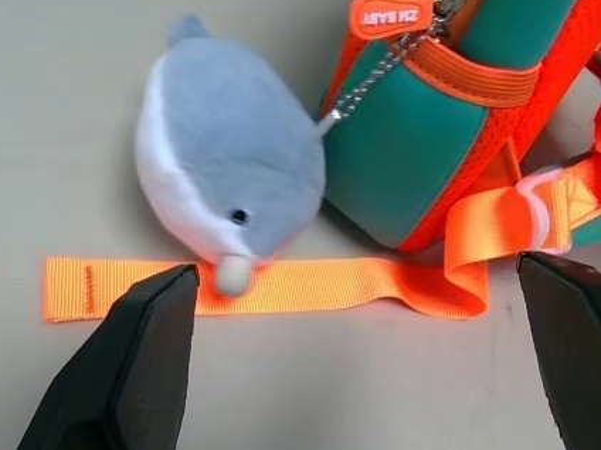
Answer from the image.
(1) Is the flat orange webbing strap at column 305, row 289 more distant from the camera than 11 centimetres? Reply YES or NO.
Solution: YES
(2) Is the surface at column 390, row 221 more distant from the camera than 57 centimetres? Reply YES or NO.
Solution: NO
(3) Is the blue-and-white plush toy at column 227, row 149 more distant from the camera than 10 centimetres? Reply YES or NO.
Solution: YES
(4) Is the surface at column 403, row 296 more distant from the camera than 10 centimetres? Reply YES or NO.
Solution: YES
(5) Is the surface at column 437, row 123 more distant from the camera than 40 centimetres? Reply YES or NO.
Solution: NO
(6) Is the surface at column 111, row 409 more distant from the camera than 4 centimetres? Reply YES or NO.
Solution: YES
(7) Taking depth into account, what's the distance between the surface at column 390, row 221 and the blue-and-white plush toy at column 227, row 149? Answer in a sentence.
Solution: A string stretched from the surface at column 390, row 221 to the blue-and-white plush toy at column 227, row 149 would measure 7.7 centimetres.
